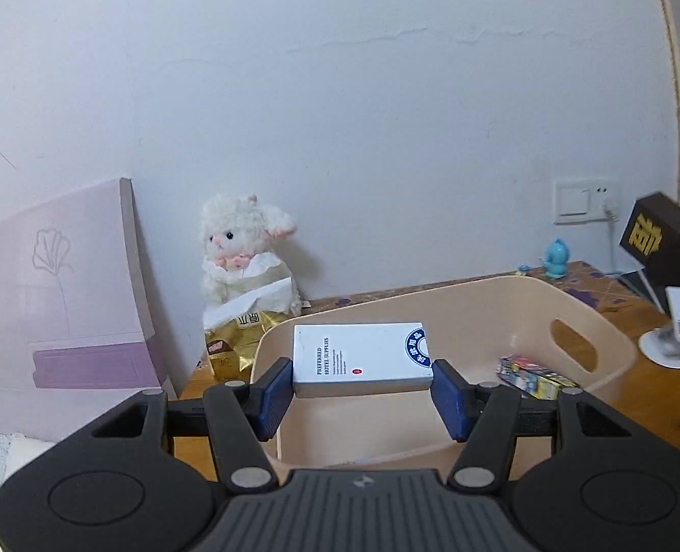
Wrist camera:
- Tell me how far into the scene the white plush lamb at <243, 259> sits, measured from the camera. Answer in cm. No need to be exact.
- That's 54 cm.
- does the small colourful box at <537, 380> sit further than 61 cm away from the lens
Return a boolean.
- False
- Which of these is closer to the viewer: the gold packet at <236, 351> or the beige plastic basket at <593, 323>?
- Pretty sure it's the beige plastic basket.
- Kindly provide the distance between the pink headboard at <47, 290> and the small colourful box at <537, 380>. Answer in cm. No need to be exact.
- 82 cm
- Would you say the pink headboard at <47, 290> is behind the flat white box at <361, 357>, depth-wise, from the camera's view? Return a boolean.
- True
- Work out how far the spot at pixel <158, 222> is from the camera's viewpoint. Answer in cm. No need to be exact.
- 63 cm from the camera.
